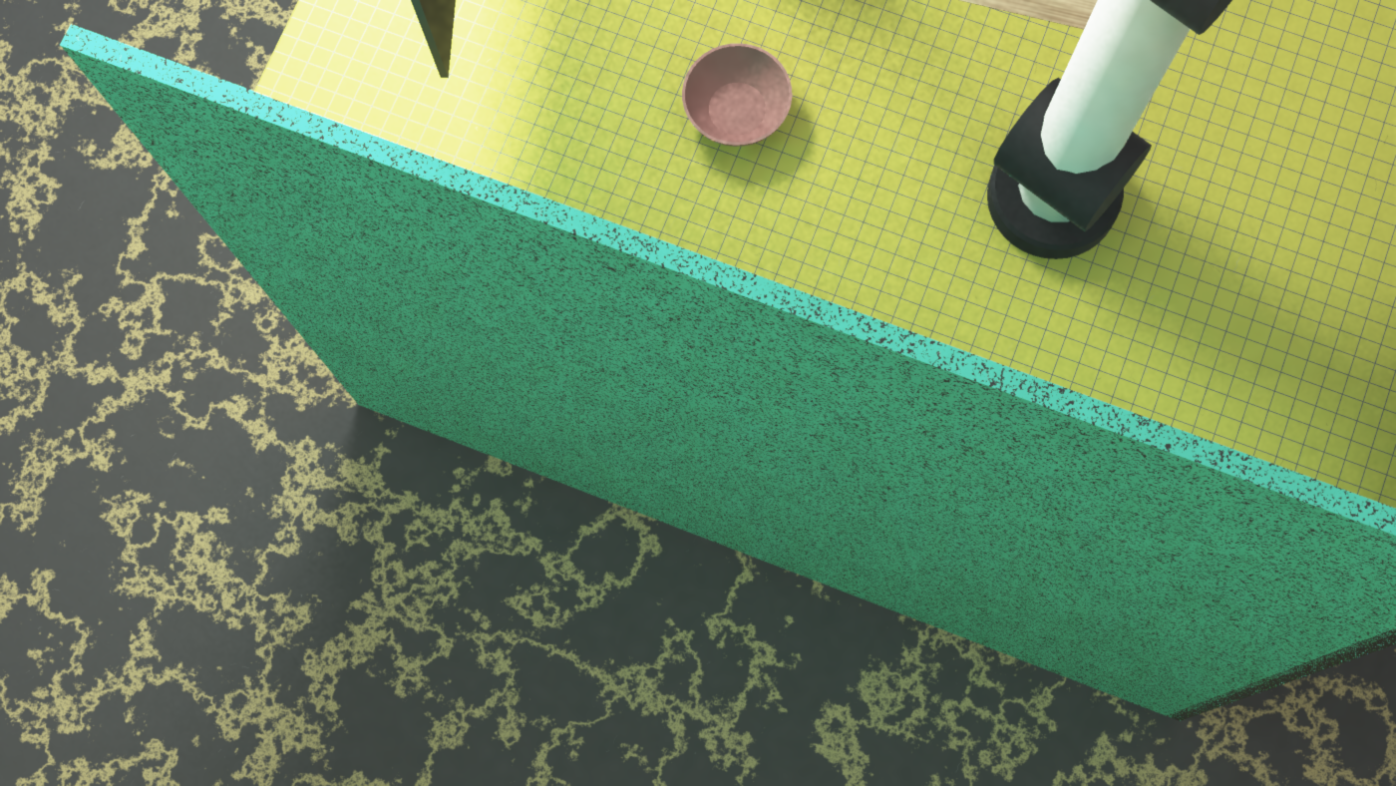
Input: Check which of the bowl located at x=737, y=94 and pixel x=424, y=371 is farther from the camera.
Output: pixel x=424, y=371
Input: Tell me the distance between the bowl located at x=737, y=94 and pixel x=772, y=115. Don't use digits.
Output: four centimetres
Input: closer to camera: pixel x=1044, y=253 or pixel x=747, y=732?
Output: pixel x=1044, y=253
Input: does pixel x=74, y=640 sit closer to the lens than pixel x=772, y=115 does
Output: no
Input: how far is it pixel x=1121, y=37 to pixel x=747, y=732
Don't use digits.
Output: one hundred thirty-two centimetres
